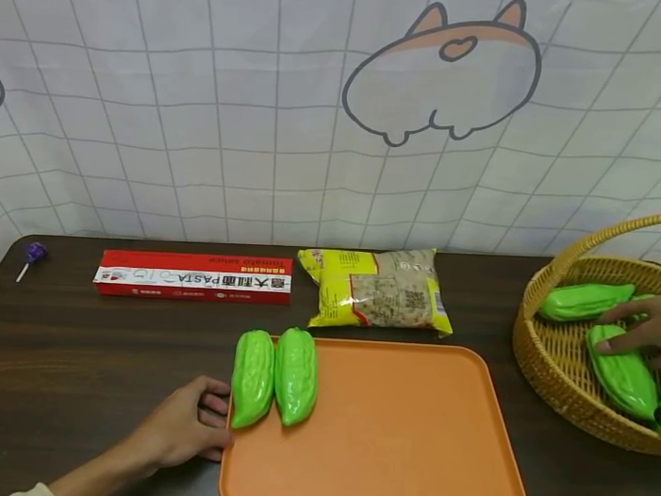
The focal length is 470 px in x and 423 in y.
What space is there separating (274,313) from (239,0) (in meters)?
0.43

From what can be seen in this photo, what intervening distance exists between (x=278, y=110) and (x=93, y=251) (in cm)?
41.8

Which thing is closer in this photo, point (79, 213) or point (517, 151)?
point (517, 151)

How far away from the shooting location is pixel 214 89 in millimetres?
507

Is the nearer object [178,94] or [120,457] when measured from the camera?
[120,457]

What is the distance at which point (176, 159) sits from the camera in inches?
23.20

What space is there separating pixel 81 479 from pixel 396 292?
16.53 inches

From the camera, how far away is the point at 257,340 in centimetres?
56.5

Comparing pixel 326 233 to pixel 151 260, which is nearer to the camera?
pixel 151 260

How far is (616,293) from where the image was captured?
0.67 m

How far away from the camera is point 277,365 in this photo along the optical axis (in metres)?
0.56

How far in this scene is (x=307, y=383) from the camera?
1.759 feet

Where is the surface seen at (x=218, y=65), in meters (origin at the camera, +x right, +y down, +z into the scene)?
(-0.119, -0.218, 0.485)

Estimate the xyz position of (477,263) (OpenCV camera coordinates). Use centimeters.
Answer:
(22.7, 2.7, 78.7)

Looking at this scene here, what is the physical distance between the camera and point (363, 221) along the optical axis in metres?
0.70

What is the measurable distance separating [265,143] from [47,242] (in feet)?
1.45

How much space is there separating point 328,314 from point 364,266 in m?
0.09

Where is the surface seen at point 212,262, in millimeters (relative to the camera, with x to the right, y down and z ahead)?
(-171, 23, 666)

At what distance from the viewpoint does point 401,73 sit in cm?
50.3

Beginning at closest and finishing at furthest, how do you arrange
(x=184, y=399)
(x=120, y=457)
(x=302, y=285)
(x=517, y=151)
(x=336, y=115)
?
(x=120, y=457) → (x=184, y=399) → (x=336, y=115) → (x=517, y=151) → (x=302, y=285)

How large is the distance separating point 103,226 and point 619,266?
2.439 ft

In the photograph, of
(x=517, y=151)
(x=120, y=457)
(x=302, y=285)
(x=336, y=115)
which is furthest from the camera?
(x=302, y=285)

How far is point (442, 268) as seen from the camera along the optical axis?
0.78m
